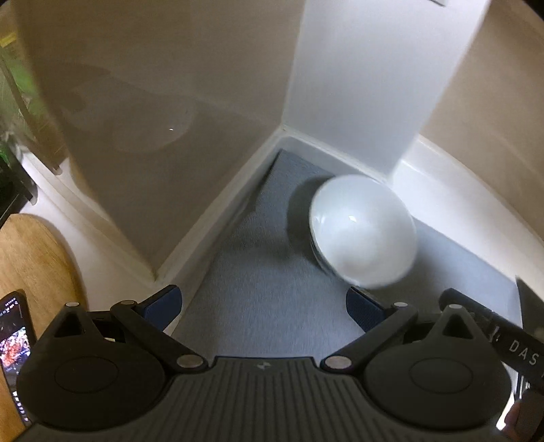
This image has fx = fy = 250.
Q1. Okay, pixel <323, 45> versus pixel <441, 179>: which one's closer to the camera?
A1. Pixel <323, 45>

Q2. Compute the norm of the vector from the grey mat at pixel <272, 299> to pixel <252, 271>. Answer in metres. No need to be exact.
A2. 0.03 m

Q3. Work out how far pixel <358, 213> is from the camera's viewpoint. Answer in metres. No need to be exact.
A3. 0.25 m

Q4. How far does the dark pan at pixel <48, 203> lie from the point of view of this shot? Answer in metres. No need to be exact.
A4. Not visible

